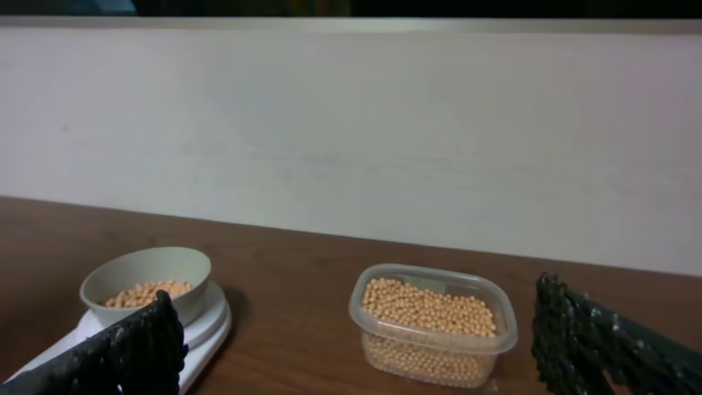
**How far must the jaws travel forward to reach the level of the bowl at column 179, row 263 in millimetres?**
275 mm

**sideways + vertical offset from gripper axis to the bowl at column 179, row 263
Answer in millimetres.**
left 201 mm, down 176 mm

